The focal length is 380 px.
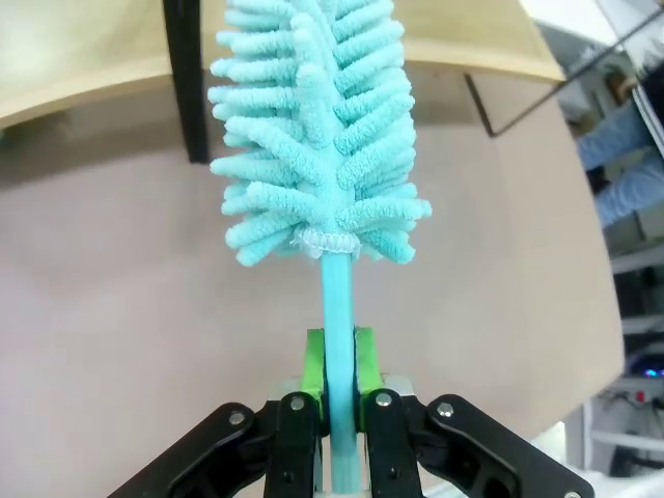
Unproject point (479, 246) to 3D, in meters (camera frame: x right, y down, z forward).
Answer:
(0.189, -0.011, 0.461)

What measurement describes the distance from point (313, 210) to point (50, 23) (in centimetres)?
31.4

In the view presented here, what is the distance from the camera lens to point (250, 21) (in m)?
0.117

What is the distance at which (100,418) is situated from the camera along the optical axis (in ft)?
1.027

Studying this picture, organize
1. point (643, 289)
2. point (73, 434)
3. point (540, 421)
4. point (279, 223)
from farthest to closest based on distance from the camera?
1. point (643, 289)
2. point (540, 421)
3. point (73, 434)
4. point (279, 223)

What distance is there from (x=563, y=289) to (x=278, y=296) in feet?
1.369

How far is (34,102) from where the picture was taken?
198mm

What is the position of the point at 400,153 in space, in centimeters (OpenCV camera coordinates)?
(2.2, -3.2, 11.6)

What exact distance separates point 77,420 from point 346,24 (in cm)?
42.0

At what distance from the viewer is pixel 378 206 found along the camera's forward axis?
0.373 ft

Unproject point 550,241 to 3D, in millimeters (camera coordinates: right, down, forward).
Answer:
(324, -20, 499)

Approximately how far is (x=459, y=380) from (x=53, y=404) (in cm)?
46.8

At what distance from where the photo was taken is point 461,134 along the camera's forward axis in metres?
0.486

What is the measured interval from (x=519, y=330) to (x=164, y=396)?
17.33 inches

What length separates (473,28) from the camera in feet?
1.053

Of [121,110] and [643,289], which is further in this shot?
[643,289]

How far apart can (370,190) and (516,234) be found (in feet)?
1.425

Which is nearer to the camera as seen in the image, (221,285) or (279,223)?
(279,223)

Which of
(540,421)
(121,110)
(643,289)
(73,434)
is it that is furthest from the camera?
(643,289)

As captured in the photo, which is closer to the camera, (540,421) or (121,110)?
(121,110)

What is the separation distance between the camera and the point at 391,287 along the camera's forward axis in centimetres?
41.9

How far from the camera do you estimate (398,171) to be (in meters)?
0.120

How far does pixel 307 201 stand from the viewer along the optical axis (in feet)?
0.361
